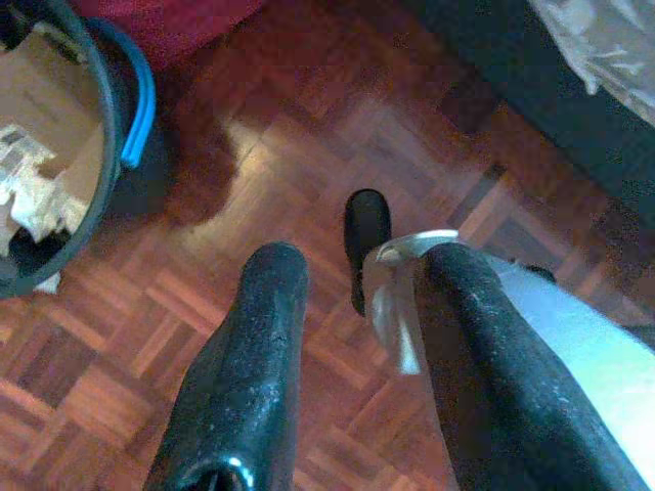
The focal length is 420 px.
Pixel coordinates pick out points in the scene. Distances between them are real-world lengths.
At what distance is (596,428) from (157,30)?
486mm

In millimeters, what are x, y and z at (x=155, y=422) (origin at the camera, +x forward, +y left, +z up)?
(659, 277, -285)

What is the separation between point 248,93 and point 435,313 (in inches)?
22.70

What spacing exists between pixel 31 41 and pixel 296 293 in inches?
19.38

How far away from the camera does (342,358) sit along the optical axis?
65.4 cm

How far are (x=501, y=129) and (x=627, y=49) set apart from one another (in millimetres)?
280

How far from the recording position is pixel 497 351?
0.062 meters

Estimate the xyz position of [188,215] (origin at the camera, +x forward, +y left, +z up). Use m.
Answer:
(0.616, 0.207, 0.047)

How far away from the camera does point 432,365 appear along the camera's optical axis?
0.092 m

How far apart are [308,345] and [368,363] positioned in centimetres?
10.1

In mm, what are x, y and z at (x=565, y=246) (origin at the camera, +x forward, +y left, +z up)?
(642, -378, 1)

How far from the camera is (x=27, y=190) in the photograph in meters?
0.434

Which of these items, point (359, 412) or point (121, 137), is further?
point (359, 412)

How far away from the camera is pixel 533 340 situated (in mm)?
64

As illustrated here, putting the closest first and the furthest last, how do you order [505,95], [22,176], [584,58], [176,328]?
[584,58] < [22,176] < [505,95] < [176,328]

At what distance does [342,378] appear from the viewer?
65.8 centimetres

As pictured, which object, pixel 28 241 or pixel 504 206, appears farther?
pixel 504 206

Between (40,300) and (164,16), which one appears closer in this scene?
(164,16)

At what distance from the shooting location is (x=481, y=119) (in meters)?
0.613

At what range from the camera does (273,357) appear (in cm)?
6.2

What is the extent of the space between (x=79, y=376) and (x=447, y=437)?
719mm

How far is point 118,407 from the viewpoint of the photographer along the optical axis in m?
0.652

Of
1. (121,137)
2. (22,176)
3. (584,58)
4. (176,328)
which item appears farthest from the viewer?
(176,328)
